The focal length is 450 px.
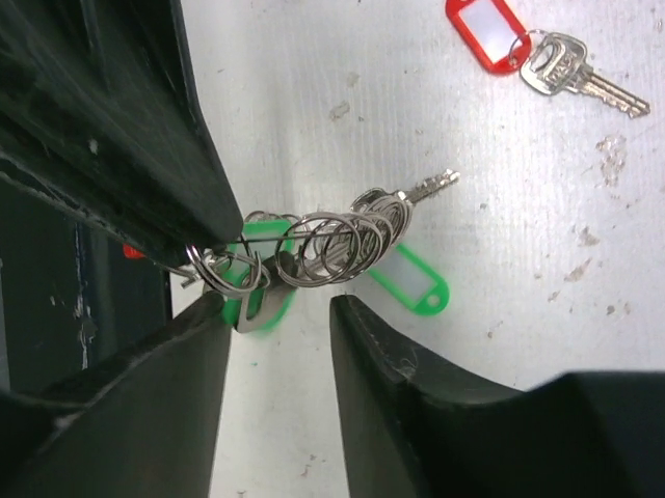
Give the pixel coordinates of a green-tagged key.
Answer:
(269,233)

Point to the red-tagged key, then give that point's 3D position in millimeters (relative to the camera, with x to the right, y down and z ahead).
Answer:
(489,31), at (71, -99, 212)

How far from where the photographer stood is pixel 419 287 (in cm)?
22.6

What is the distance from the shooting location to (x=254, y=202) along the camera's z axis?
245 millimetres

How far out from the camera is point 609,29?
0.203 m

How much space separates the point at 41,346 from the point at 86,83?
29.0 cm

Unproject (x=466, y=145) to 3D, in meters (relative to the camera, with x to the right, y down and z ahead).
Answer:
(0.062, -0.049, 0.218)

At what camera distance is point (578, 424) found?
3.5 cm

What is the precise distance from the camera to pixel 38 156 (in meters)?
0.065

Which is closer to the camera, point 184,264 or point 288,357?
point 184,264

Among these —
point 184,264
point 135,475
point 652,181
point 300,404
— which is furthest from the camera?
point 300,404

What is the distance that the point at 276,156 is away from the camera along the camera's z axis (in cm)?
24.1

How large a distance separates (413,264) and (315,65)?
113 millimetres

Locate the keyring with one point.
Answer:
[339, 245]

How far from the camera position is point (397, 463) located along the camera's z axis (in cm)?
7.1

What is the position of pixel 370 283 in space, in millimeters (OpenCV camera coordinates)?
(19, 18, 232)

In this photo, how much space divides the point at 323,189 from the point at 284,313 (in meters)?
0.070

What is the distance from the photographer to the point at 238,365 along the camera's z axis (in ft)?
0.827

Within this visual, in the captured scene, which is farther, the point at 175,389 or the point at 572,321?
the point at 572,321

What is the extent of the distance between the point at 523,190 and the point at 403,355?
14.9 cm
